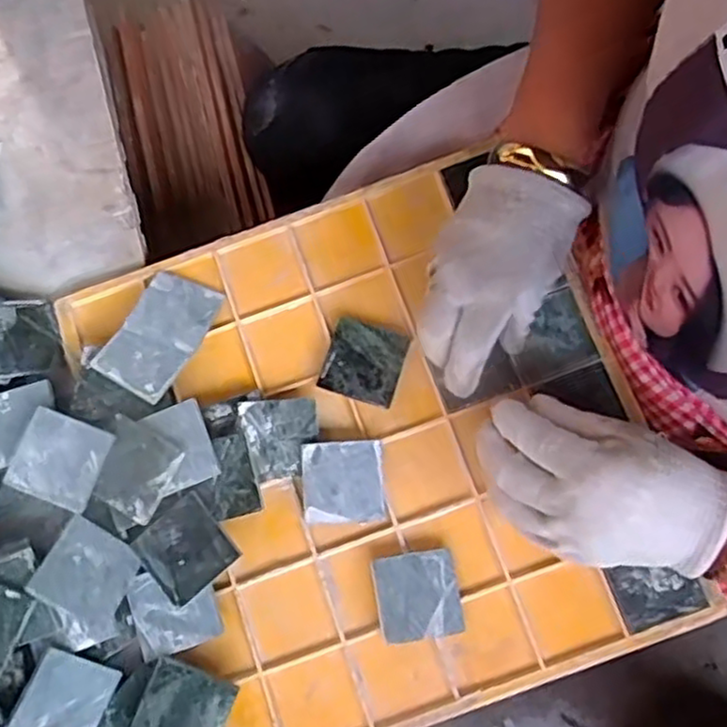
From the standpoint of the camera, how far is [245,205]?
2.079 feet

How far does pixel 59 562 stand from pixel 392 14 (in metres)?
0.902

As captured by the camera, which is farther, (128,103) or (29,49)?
(128,103)

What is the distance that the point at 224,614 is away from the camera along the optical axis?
426 millimetres

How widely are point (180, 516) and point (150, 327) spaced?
11.9 cm

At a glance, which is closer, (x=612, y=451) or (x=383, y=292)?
(x=612, y=451)

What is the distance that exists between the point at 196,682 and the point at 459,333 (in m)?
0.248

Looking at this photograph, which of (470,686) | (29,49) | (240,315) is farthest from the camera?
(29,49)

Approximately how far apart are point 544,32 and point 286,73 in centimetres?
25.9

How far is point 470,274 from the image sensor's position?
367 millimetres

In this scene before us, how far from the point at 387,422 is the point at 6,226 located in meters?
0.289

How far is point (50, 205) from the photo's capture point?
484 mm

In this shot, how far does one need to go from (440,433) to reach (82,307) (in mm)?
246

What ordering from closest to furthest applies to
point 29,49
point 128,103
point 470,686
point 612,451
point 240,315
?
1. point 612,451
2. point 470,686
3. point 240,315
4. point 29,49
5. point 128,103

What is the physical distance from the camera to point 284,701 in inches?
16.60

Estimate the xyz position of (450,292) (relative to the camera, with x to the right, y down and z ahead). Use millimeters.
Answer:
(46, -38, 380)

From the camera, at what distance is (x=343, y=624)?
16.79 inches

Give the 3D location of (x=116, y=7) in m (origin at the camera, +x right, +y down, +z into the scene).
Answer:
(-0.375, -0.539, 1.077)

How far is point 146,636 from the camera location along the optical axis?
1.362 feet

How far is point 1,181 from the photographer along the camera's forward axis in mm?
483

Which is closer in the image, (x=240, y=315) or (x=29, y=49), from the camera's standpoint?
(x=240, y=315)

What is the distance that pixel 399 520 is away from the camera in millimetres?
435

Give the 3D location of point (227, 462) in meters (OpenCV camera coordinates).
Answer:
(-0.081, 0.059, 0.426)
